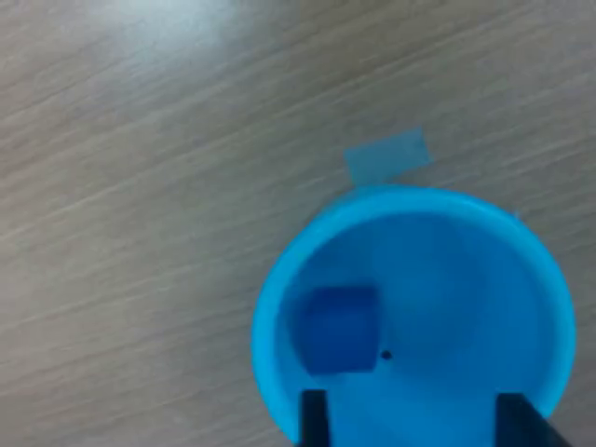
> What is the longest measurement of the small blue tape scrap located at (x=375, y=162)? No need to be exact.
3 cm
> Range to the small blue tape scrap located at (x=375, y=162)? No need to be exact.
24 cm
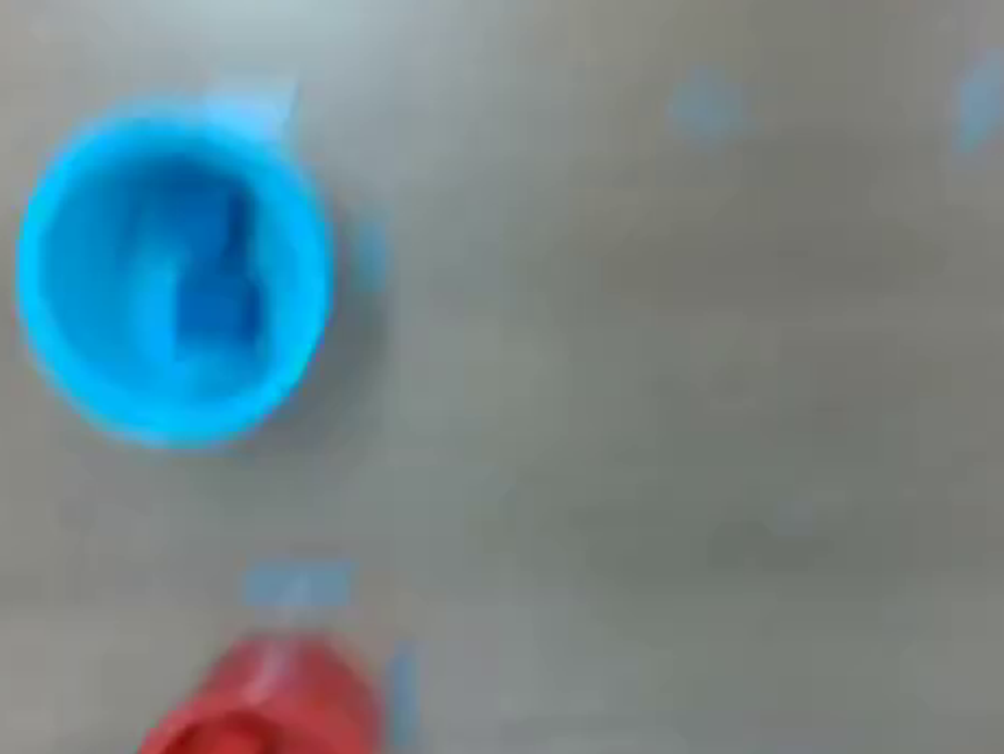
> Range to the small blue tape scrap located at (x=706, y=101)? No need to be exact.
46 cm
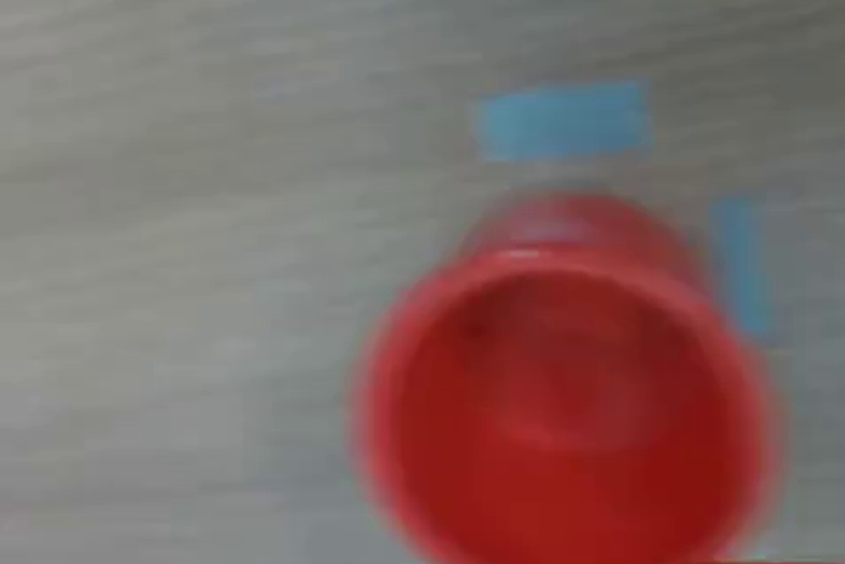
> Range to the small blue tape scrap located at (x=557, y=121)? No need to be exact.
29 cm
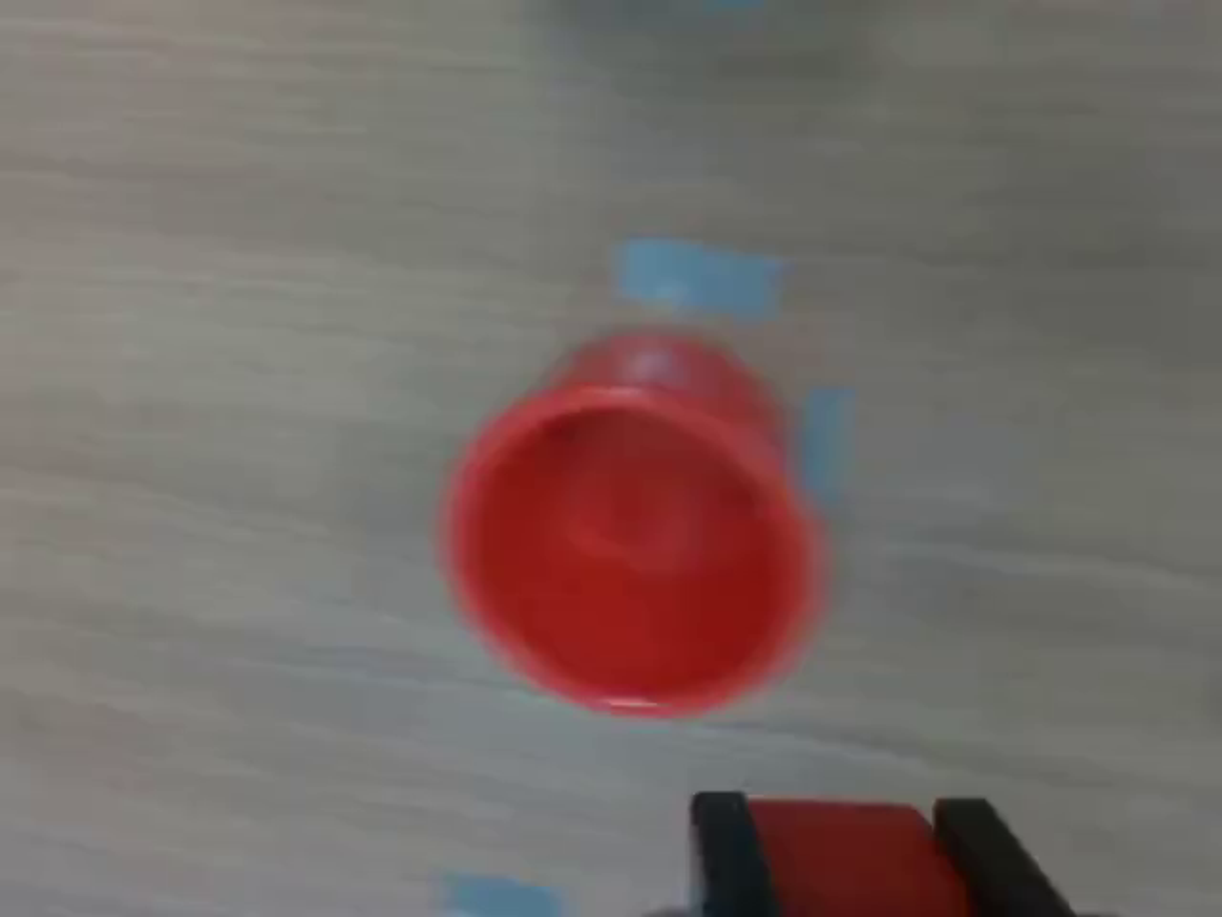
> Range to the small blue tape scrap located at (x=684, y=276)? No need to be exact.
34 cm
